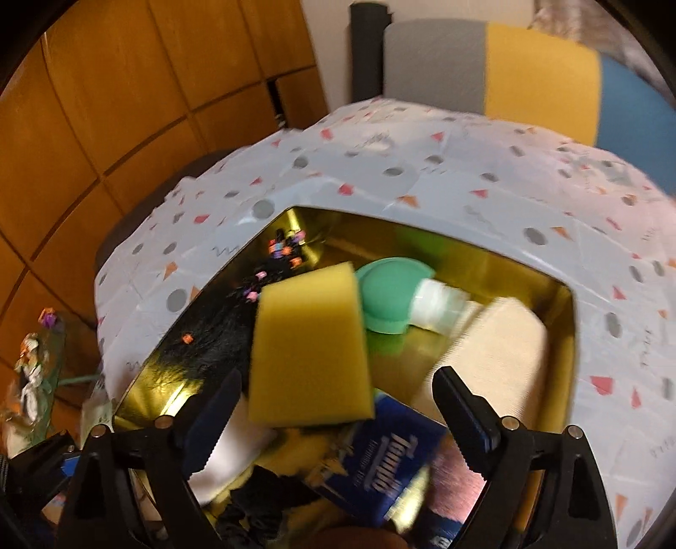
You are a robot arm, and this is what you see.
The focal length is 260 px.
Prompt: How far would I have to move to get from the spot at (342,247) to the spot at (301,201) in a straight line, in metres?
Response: Approximately 0.12 m

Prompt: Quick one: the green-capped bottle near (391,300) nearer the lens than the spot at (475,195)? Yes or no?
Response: Yes

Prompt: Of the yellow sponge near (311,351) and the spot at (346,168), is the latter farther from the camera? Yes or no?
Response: Yes

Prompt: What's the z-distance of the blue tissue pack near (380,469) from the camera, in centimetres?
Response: Approximately 12 cm

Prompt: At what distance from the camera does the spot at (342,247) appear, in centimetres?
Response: Approximately 27 cm

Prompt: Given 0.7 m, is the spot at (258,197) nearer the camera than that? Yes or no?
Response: Yes

